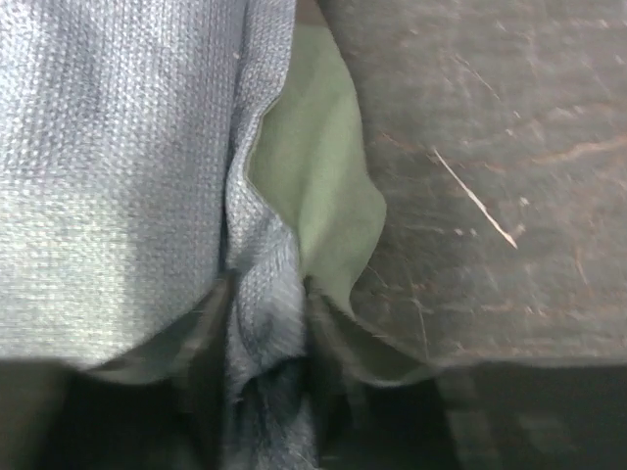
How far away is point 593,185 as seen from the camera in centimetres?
22.4

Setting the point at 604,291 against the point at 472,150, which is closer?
the point at 604,291

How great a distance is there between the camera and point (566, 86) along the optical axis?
235 mm

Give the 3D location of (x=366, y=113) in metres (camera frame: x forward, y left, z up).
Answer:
(0.264, -0.032, 0.075)

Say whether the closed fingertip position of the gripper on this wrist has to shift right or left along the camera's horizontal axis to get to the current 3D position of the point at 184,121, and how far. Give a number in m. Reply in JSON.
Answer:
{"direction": "left", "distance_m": 0.025}

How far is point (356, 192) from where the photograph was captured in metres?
0.17

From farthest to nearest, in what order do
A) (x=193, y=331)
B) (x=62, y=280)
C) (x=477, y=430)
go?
(x=62, y=280), (x=193, y=331), (x=477, y=430)

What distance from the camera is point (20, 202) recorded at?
11.3 cm

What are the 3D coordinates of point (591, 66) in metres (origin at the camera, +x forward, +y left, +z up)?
(0.233, -0.143, 0.087)

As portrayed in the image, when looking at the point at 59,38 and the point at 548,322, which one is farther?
the point at 548,322

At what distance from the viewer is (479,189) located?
9.39 inches

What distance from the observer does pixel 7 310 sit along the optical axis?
0.12 m

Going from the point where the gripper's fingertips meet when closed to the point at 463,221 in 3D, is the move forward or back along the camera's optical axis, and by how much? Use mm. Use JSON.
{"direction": "forward", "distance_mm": 90}

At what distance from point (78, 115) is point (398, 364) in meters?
0.11

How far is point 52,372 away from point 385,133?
245mm

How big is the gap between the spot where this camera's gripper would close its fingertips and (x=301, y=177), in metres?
0.04

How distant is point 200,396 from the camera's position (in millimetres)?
72

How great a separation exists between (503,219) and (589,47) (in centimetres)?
10.0

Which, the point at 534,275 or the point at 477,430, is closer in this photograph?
the point at 477,430

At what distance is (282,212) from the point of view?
153mm

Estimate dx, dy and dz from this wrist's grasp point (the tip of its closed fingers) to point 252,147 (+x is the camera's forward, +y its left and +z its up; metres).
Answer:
(0.000, 0.005, 0.048)

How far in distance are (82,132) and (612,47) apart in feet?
0.84

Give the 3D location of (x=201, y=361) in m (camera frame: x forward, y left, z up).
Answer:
(0.079, 0.021, -0.024)

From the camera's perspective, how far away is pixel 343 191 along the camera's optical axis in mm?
167

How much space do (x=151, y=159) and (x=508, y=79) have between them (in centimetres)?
20.6

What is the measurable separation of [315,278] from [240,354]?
0.122 feet

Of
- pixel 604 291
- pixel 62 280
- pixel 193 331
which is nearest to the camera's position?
pixel 193 331
